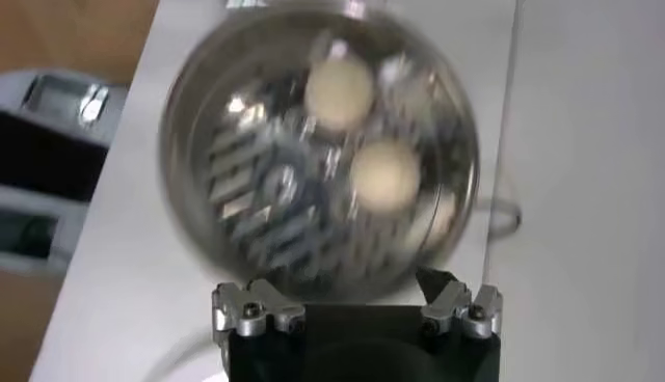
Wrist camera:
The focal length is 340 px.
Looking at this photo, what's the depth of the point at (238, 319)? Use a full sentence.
From the viewpoint of this photo, the point at (238, 319) is 14.2 cm away.

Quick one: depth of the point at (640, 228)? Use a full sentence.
The z-distance from the camera to the point at (640, 228) is 57.9 cm.

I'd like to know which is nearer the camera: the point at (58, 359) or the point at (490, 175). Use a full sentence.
Between the point at (58, 359) and the point at (490, 175), the lens is nearest to the point at (58, 359).

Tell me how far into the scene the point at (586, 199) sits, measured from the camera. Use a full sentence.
The point at (586, 199) has a depth from the camera of 57.7 cm.

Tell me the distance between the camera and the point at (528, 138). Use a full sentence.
In camera coordinates, the point at (528, 138) has a depth of 57.7 cm.

